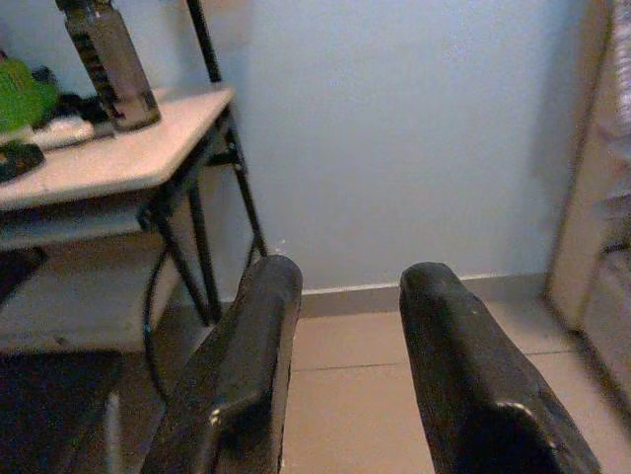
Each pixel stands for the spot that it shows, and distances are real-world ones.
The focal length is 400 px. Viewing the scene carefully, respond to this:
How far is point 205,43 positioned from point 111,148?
0.949ft

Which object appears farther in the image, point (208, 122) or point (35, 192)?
point (208, 122)

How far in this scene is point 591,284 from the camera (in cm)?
84.6

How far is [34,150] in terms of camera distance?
59.6 cm

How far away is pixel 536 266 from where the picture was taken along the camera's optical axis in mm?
1023

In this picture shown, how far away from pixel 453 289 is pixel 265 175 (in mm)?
862

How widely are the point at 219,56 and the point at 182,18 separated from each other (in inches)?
3.56

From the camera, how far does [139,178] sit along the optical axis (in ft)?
1.644

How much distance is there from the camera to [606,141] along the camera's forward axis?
0.683 m

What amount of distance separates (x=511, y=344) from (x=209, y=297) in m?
0.690

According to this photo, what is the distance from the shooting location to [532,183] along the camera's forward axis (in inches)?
35.44

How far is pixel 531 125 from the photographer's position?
2.739 ft

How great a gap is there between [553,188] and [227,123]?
72.7cm

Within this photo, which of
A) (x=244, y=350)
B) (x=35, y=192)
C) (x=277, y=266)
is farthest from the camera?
(x=35, y=192)

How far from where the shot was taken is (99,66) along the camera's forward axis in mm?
585

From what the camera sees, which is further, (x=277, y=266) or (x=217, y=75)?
(x=217, y=75)

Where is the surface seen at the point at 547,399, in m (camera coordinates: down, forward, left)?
(0.024, 0.059, -0.033)

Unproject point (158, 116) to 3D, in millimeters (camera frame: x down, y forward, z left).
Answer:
(-202, 660, 271)

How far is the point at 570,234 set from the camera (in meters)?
0.881

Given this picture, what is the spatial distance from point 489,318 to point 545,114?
0.901 meters

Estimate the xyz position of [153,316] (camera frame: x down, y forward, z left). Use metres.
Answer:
(0.160, 0.821, 0.347)

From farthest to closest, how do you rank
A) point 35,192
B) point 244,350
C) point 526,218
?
point 526,218
point 35,192
point 244,350

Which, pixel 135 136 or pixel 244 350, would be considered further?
pixel 135 136
